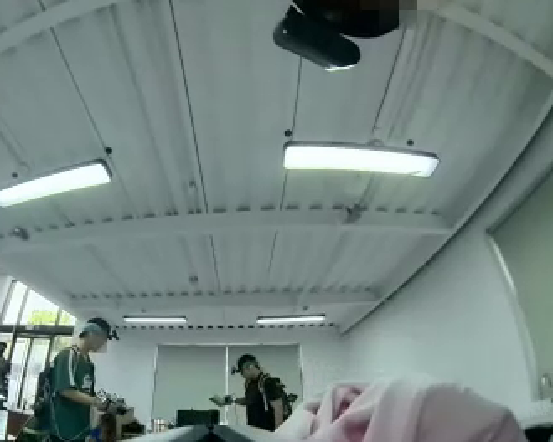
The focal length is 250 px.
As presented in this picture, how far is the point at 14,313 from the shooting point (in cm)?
361.1

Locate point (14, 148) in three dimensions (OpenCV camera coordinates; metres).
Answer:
(-2.019, -0.786, 1.430)

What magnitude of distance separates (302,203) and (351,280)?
6.359ft

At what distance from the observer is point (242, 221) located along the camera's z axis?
2.439m

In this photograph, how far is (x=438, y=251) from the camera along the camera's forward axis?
334.3 cm

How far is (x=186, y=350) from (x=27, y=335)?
3.981m

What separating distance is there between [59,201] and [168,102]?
1509 millimetres

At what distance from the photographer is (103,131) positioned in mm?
1632

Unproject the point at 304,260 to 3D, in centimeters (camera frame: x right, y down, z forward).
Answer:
(36.6, 49.8, 334.8)

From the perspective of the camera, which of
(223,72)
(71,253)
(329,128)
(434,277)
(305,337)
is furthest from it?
(305,337)

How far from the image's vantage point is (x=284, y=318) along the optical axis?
394.3 centimetres

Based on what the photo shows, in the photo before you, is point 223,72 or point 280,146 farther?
point 280,146

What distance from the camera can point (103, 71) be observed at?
134.5cm

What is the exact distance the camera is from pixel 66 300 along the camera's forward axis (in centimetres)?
311.7

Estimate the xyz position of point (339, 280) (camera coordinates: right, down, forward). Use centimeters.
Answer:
(97.6, 86.6, 388.5)

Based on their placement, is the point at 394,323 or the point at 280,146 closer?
the point at 280,146

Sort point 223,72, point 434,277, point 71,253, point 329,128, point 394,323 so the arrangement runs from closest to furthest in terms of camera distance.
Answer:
point 223,72, point 329,128, point 71,253, point 434,277, point 394,323

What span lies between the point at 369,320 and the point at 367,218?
2.770 meters

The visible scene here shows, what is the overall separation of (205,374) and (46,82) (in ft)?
15.831

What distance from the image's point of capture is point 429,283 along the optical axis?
133.61 inches

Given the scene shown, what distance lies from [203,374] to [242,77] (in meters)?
4.627

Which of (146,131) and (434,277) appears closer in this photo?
(146,131)

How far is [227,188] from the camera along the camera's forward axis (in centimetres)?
229.9
